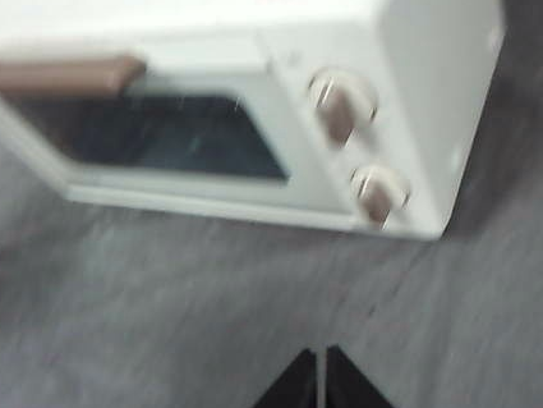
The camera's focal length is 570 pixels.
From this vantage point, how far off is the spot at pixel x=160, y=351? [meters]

0.437 m.

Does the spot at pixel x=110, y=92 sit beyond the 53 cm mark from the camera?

No.

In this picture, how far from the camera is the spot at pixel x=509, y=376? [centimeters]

32.5 cm.

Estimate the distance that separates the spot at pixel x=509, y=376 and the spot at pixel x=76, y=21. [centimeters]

32.6 cm.

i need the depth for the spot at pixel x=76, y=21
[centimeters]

35.0 cm.

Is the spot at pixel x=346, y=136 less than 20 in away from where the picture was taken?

Yes.

